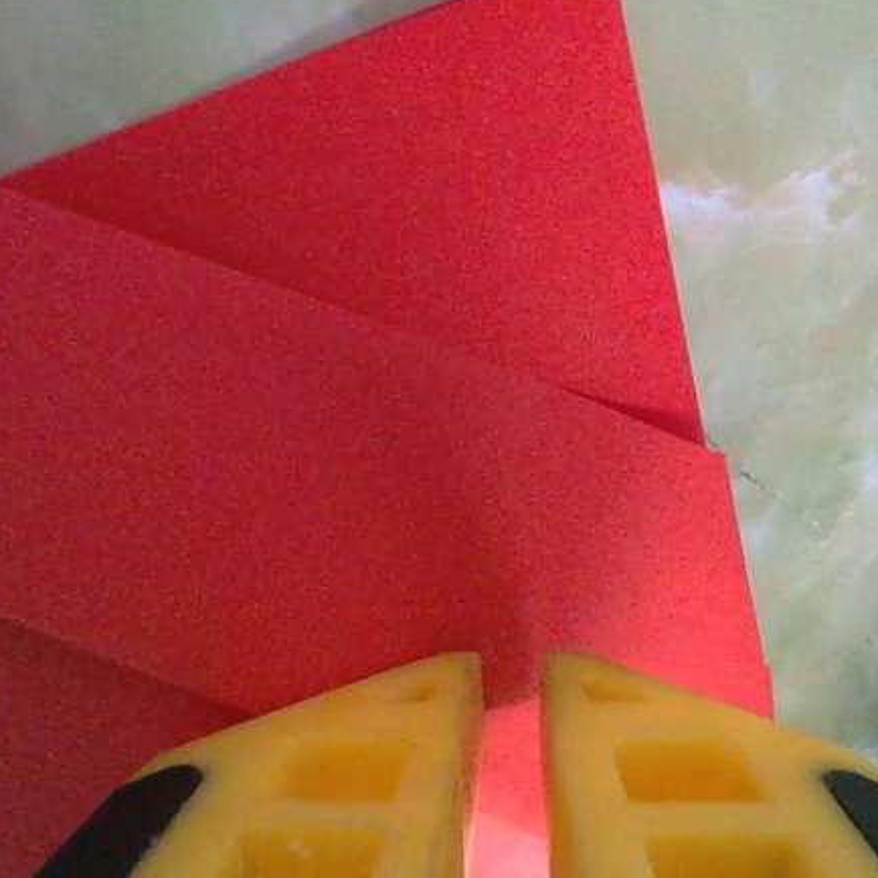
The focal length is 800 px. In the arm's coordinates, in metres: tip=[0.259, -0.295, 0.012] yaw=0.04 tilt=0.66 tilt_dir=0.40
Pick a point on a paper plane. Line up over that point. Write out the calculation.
Paper plane: at (316, 413)
Where the gripper would land: (506, 640)
Gap right in the image ≈ -0.024 m
Gap up in the image ≈ 0.034 m
Image right, in the arm's axes = (cos(yaw), sin(yaw)) = (cos(0.04), sin(0.04)) = (0.999, 0.040)
Image up, in the arm's axes = (-sin(yaw), cos(yaw)) = (-0.040, 0.999)
Move = gap right × image right + gap up × image up = -0.024 × (0.999, 0.040) + 0.034 × (-0.040, 0.999) = (-0.025, 0.033) m
Goal = tip + move = (0.259, -0.295) + (-0.025, 0.033) = (0.234, -0.262) m
Distance to move = √((-0.025)² + 0.033²) = 0.041 m
Lined up before moving (within 0.02 m)? 0.041 ≥ 0.02, so no
